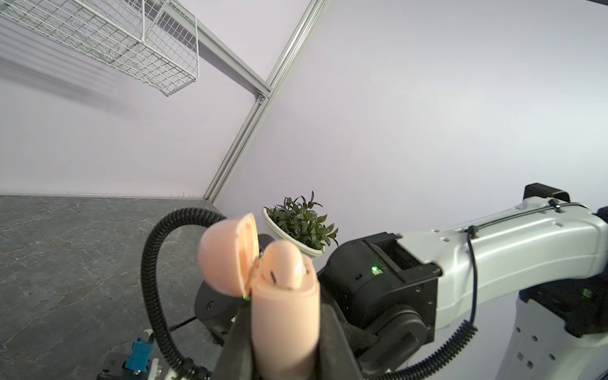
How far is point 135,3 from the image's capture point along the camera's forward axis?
0.40 metres

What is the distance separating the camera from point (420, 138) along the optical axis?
2.457 ft

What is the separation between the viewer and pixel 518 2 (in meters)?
0.69

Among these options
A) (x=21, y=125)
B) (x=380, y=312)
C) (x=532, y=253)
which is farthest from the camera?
(x=21, y=125)

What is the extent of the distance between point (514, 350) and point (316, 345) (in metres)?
0.39

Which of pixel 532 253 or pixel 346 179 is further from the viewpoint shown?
pixel 346 179

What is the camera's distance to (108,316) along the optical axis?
0.34 m

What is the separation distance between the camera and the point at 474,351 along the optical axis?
2.324ft

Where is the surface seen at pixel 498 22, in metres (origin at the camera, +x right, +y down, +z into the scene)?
(0.485, -0.396, 0.704)

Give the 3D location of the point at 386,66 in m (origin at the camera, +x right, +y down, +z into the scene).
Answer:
(0.231, -0.329, 0.776)

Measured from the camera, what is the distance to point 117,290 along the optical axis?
376 mm

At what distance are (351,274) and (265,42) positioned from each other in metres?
0.69

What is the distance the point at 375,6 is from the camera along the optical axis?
30.95 inches

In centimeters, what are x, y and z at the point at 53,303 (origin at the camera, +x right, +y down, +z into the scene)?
(-30.1, 12.7, 30.5)

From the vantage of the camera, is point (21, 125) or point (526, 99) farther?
point (526, 99)

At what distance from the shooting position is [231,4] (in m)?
0.57

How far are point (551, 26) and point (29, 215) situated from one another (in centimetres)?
112.0

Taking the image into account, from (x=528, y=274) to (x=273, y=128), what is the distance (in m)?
0.72

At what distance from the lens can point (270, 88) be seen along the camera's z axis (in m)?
0.83

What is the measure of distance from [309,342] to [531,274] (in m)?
0.27

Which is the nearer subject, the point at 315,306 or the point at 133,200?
the point at 315,306

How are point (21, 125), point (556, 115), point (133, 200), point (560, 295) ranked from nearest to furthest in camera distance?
point (560, 295)
point (21, 125)
point (133, 200)
point (556, 115)

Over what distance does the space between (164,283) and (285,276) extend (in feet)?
1.49
